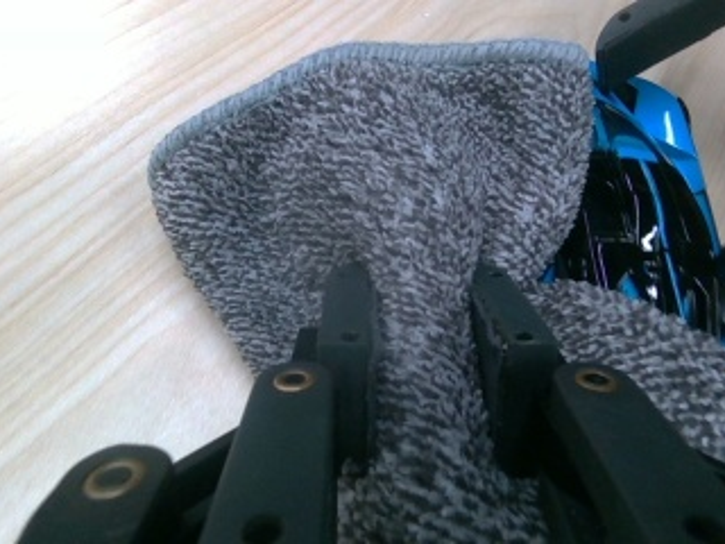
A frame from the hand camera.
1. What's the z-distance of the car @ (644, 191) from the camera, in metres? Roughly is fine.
Approximately 0.12 m.
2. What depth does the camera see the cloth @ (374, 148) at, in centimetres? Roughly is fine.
Approximately 9 cm.
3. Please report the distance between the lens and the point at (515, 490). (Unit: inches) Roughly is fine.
Approximately 3 in.
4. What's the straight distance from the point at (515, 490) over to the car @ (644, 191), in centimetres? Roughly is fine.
Approximately 9 cm.
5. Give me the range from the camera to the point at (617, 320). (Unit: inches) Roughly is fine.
Approximately 3 in.
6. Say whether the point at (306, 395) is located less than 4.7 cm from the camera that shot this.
No.
